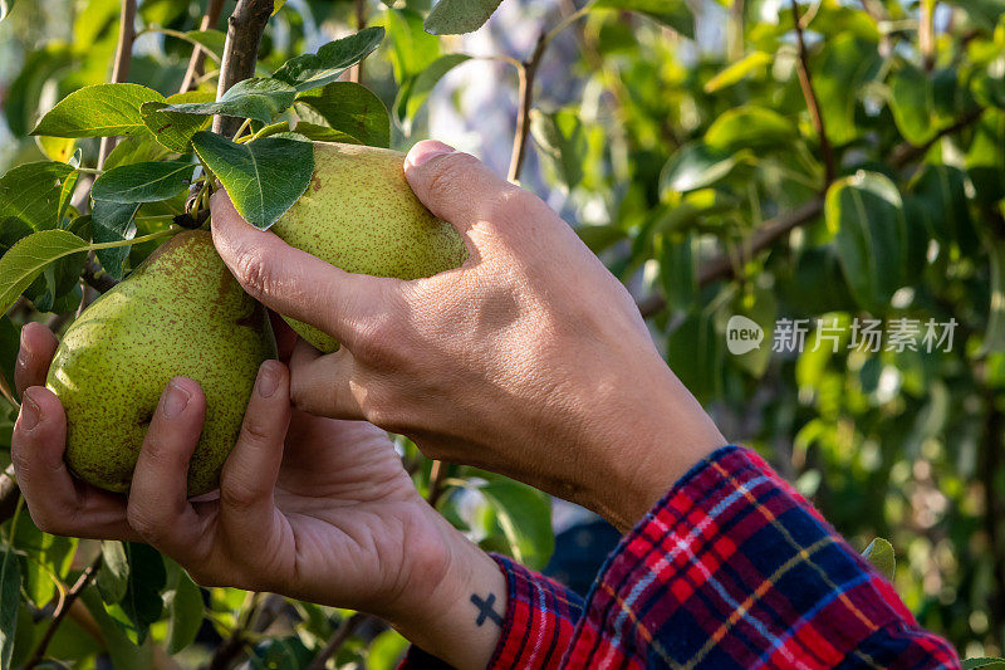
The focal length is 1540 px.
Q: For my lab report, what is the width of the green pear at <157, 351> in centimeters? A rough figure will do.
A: 7 centimeters.
